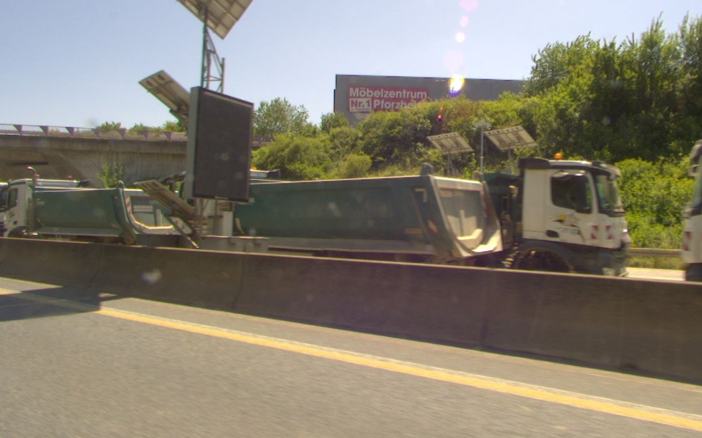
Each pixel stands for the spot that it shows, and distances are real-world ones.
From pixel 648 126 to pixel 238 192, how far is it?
1104 inches

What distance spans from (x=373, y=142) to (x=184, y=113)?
1331 inches

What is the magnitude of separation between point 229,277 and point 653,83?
110 ft

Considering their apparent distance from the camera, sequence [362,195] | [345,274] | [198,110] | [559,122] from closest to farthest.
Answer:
1. [345,274]
2. [198,110]
3. [362,195]
4. [559,122]

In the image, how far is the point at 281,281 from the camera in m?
7.67

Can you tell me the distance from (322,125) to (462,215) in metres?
62.2

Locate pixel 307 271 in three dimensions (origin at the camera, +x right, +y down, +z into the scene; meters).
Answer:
(-0.58, 0.69, 7.33)

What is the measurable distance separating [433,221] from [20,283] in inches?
318

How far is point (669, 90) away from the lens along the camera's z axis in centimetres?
2938

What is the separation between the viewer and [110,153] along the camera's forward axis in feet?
184

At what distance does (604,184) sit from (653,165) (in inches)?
852

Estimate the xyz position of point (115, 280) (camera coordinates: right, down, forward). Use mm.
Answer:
(-4239, 1070, 10061)

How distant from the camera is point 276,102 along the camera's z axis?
229 feet

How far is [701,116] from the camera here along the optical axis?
1160 inches

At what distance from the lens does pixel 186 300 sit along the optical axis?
28.5 feet

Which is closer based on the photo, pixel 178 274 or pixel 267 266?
pixel 267 266

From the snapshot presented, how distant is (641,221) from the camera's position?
23.3 m

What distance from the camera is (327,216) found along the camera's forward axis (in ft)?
37.9

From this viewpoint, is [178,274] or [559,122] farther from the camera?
[559,122]

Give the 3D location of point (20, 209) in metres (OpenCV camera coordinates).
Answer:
(-12.45, -0.39, 21.35)

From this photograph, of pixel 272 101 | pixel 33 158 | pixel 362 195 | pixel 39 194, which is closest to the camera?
pixel 362 195

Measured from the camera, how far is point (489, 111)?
1591 inches

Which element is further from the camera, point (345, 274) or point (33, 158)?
point (33, 158)
